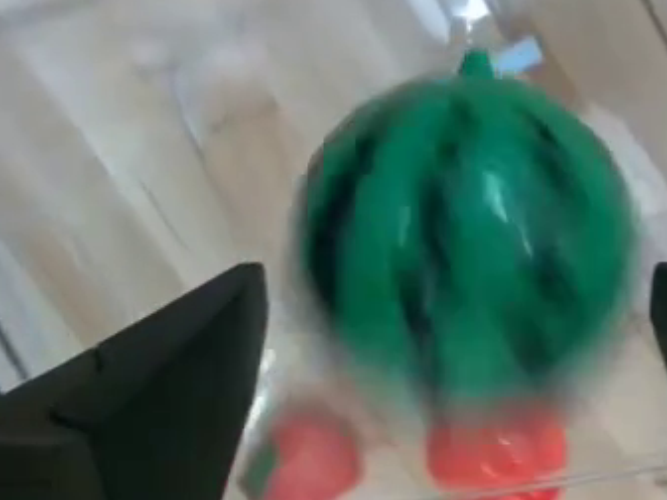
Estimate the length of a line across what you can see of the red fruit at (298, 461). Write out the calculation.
True size ≈ 5.0 cm
Endpoints: (248, 495), (349, 428)
Size in the image = √((349 - 248)² + (495 - 428)²) = 121 px
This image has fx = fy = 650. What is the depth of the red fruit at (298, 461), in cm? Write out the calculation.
Depth = focal length · true size / size in the image = 650 · 5.0 / 121 = 26.9 cm
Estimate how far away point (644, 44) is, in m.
0.215
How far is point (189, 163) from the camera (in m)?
0.271
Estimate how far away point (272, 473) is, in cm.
26.5
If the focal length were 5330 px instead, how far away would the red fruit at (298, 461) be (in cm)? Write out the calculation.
Depth = focal length · true size / size in the image = 5330 · 5.0 / 121 = 220.2 cm
